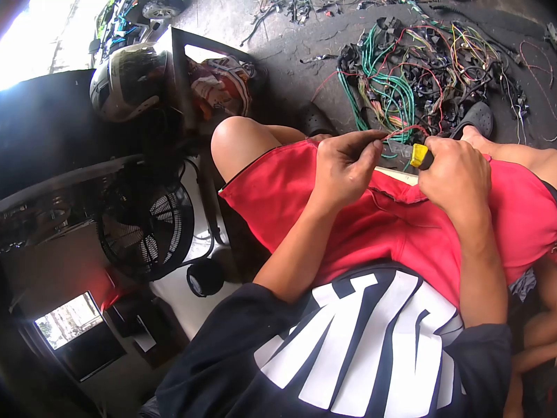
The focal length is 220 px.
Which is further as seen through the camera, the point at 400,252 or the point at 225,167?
the point at 225,167

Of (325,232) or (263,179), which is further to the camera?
(263,179)

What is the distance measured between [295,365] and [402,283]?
16.5 centimetres

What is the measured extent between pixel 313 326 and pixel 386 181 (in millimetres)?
268

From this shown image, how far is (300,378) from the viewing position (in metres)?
0.167

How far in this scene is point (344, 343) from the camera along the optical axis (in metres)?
0.192

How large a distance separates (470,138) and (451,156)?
470 mm

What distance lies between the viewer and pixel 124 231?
31.45 inches

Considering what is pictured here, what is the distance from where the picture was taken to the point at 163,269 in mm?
1005

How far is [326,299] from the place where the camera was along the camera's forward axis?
300mm

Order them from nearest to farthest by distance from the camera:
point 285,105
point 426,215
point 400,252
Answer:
1. point 400,252
2. point 426,215
3. point 285,105

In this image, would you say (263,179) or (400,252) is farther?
(263,179)

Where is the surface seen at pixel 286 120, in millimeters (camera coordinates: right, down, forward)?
(31, -389, 889)

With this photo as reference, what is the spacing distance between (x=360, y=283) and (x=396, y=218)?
4.92 inches

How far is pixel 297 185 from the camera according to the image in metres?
0.322

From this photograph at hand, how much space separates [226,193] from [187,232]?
3.003 feet

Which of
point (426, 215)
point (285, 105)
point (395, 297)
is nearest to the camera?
point (395, 297)

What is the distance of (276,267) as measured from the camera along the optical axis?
0.313 metres

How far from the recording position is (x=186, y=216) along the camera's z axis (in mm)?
1103

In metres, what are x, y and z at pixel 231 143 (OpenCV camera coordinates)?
(-0.077, -0.106, 0.336)

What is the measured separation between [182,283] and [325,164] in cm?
235.3

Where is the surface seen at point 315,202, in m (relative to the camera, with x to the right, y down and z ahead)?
(0.045, -0.008, 0.264)

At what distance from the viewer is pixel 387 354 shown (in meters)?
0.181
